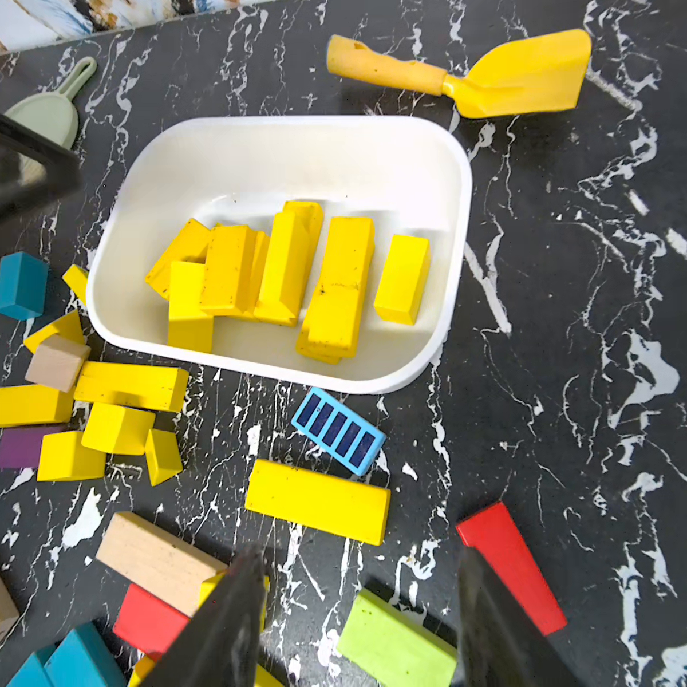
1. Looking at this picture, how long is the long yellow bar at column 322, row 502? Tell me briefly.
My estimate is 9.1 centimeters.
2. At what distance from the camera does the long yellow bar at column 322, row 502 appear? Tell me briefly.
Close to 23.8 centimeters.
3. In this image, which is closer: the white tub or the yellow cube at column 115, row 433? Tell me briefly.
The yellow cube is closest.
